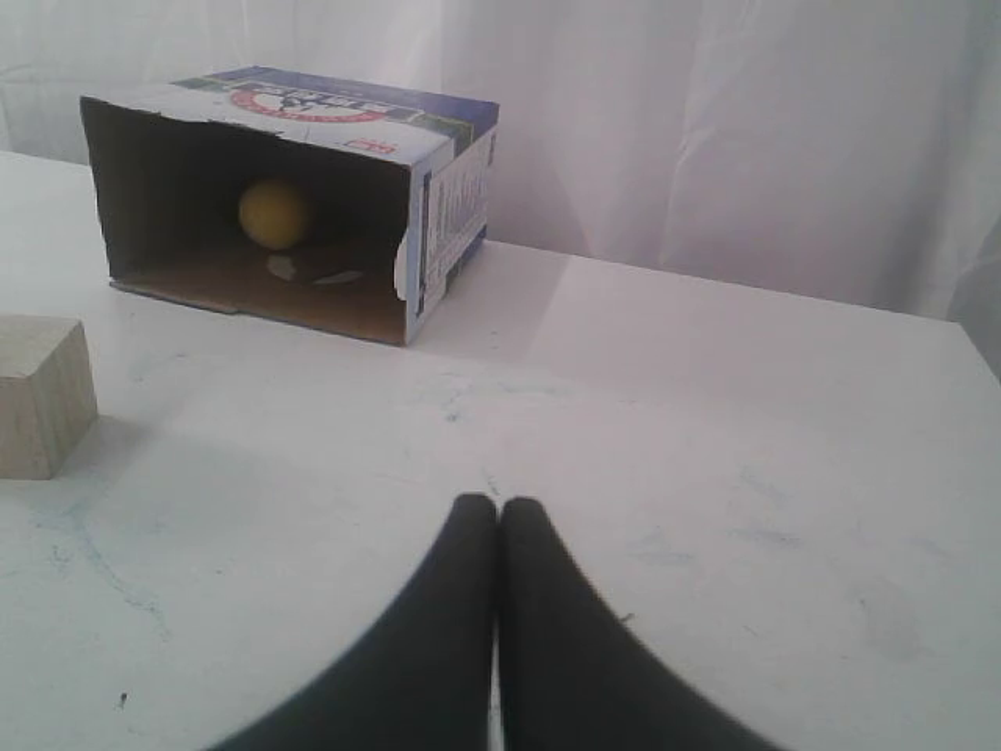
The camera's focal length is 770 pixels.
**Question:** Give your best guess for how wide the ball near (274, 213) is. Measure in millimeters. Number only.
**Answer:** 60

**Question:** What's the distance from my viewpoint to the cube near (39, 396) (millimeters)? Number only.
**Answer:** 378

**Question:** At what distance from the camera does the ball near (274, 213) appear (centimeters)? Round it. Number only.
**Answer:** 68

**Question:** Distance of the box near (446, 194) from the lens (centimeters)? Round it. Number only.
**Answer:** 57

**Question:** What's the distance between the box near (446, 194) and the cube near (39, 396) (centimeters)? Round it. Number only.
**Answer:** 30

